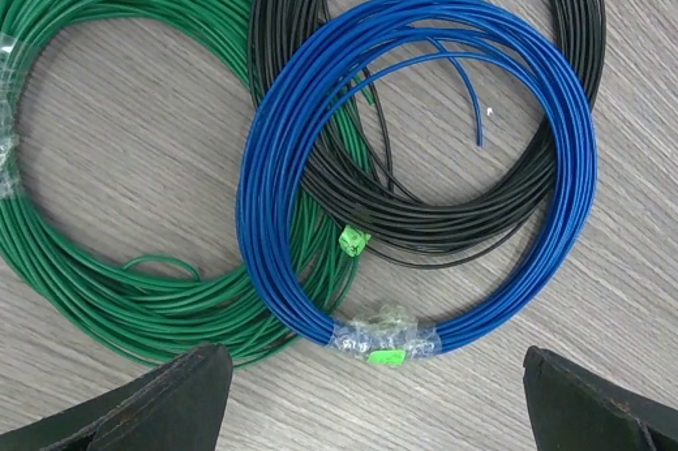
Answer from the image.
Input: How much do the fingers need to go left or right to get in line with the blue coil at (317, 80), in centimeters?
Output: Left: 1.9 centimeters.
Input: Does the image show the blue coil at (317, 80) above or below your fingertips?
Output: Above.
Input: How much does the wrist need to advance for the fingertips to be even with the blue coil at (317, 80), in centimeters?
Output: 8.4 centimeters.
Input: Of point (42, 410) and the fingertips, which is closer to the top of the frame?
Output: The fingertips.
